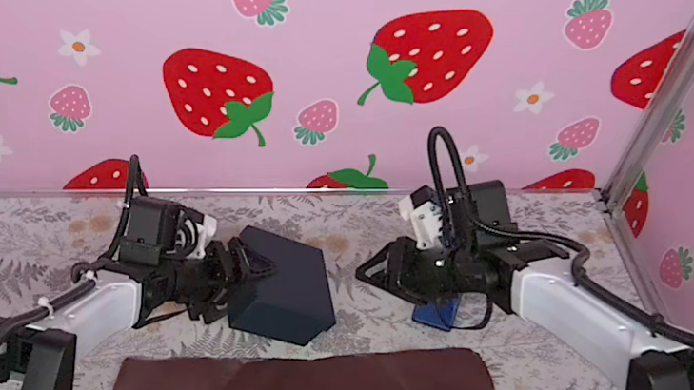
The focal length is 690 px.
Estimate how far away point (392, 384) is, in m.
1.001
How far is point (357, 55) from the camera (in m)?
1.070
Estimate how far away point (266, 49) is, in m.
1.063
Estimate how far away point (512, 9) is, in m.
1.017
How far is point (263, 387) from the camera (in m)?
1.006
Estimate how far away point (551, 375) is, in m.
1.011
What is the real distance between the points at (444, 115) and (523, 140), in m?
0.156
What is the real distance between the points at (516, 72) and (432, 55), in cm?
14.9
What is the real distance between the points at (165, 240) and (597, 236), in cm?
78.4
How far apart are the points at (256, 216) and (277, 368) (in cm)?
30.8
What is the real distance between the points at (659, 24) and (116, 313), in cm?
90.8
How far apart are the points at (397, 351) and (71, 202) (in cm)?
62.1
